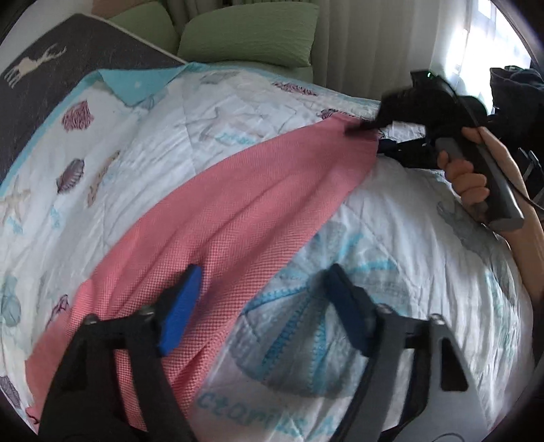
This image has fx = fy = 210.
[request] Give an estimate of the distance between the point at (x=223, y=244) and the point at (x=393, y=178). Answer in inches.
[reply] 6.1
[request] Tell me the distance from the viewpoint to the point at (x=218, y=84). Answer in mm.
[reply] 396
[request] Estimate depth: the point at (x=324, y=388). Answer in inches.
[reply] 3.1
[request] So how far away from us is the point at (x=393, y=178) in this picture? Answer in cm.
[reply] 15.9
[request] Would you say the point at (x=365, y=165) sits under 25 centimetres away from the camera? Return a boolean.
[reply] true
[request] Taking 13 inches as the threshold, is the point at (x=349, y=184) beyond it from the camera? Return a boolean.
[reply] false
